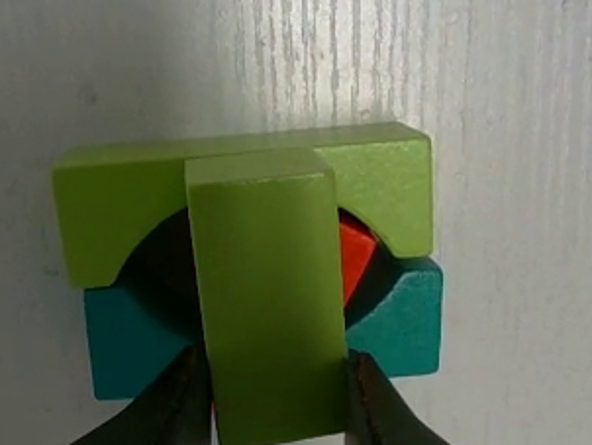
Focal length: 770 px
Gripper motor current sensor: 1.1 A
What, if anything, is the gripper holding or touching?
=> A green rectangular block
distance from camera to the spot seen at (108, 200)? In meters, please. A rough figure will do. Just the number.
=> 0.15
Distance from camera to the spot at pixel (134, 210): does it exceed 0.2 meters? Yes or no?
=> no
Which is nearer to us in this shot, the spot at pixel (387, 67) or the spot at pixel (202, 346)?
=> spot at pixel (202, 346)
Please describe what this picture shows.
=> The picture shows a dark gripper holding a green rectangular block above a green arch-shaped block, with teal and red pieces partly visible beneath, on a pale surface.
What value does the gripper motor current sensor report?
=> The gripper motor current sensor reports 1.1 A.
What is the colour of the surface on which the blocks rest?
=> The surface is a pale grey or off-white colour.
